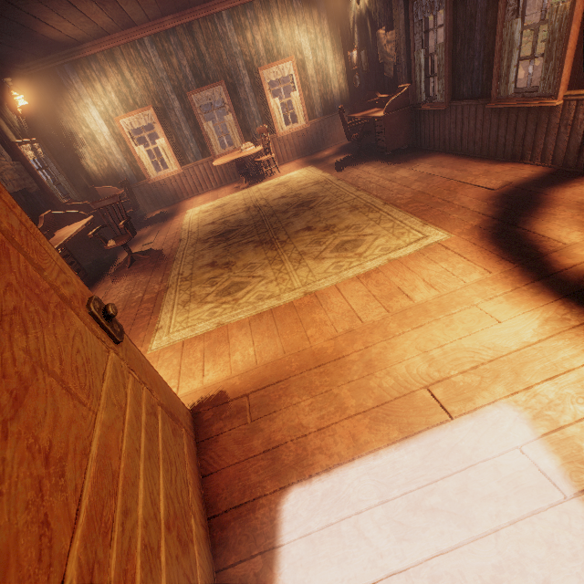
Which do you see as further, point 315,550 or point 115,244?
point 115,244

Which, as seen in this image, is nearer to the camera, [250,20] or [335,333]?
[335,333]

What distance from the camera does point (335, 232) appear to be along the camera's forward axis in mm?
4078

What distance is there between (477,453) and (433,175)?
453cm

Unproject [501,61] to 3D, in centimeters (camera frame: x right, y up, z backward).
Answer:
(286, 314, -398)

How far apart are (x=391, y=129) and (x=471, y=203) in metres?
3.37

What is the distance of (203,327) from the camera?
10.3ft

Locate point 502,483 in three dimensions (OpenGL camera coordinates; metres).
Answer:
(1.02, -0.93, -1.42)

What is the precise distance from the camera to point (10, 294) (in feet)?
3.34

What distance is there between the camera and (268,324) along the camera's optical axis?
9.56 feet

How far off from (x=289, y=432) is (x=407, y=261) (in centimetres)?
213

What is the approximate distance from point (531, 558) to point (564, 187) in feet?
12.7

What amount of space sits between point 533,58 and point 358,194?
2.63 metres

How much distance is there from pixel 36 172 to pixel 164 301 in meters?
4.79

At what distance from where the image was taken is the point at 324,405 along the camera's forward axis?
202 cm

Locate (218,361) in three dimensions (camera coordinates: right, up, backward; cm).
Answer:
(-67, -64, -268)

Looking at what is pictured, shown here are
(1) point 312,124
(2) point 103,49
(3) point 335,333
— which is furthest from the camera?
(1) point 312,124

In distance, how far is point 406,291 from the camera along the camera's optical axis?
2.73 metres

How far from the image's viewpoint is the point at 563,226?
2.84 metres

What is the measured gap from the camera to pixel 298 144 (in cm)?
898

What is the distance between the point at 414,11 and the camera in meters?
5.09

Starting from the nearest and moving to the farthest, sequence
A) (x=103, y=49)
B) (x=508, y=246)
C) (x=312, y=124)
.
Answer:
(x=508, y=246) → (x=103, y=49) → (x=312, y=124)

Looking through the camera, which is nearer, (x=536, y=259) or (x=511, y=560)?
(x=511, y=560)
